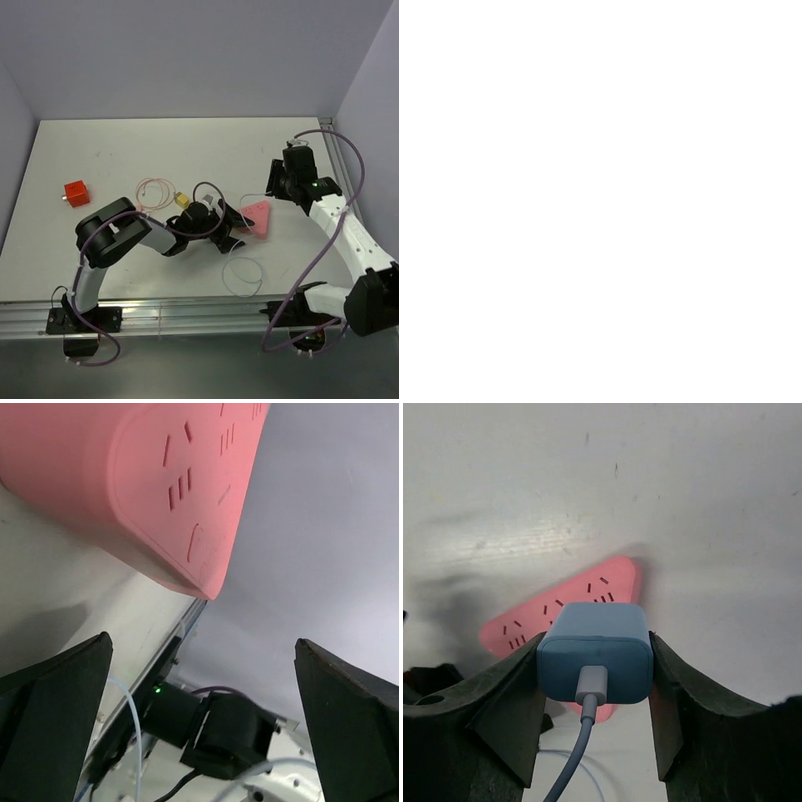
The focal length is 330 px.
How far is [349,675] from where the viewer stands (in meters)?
0.095

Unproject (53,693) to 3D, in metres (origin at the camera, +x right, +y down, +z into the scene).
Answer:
(-0.044, 0.027, 0.099)

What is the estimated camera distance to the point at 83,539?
5.00 inches

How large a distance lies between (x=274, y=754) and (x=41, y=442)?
0.365 meters

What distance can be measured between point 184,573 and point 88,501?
2.28 inches

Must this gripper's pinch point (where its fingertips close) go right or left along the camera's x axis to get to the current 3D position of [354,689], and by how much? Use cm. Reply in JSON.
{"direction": "right", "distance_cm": 4.0}

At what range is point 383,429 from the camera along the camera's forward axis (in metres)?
0.425

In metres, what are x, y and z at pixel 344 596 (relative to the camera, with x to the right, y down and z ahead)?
(0.250, -0.011, 0.547)

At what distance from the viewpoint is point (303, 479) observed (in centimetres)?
48.3

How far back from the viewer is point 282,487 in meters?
0.498

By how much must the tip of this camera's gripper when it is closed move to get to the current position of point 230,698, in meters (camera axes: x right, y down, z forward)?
(0.035, 0.093, 0.227)

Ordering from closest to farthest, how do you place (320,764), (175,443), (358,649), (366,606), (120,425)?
(120,425), (175,443), (320,764), (366,606), (358,649)

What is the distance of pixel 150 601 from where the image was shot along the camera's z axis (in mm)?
263

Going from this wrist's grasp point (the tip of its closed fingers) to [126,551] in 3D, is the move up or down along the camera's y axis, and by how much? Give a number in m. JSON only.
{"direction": "up", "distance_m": 0.034}

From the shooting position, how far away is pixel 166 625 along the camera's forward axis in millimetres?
379

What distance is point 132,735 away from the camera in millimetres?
361

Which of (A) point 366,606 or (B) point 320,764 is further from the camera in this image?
(A) point 366,606

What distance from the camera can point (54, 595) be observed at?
12.4cm

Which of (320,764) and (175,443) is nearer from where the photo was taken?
(175,443)

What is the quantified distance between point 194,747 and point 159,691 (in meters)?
0.072

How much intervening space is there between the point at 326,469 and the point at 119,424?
1.574 ft

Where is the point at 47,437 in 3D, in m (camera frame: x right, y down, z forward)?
(-0.029, -0.032, 0.064)

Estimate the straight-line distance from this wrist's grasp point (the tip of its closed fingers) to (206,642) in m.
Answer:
0.537

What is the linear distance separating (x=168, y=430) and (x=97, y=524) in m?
0.029

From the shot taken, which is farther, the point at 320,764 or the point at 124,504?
the point at 320,764

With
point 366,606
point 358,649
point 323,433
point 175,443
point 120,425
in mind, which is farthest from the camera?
point 358,649
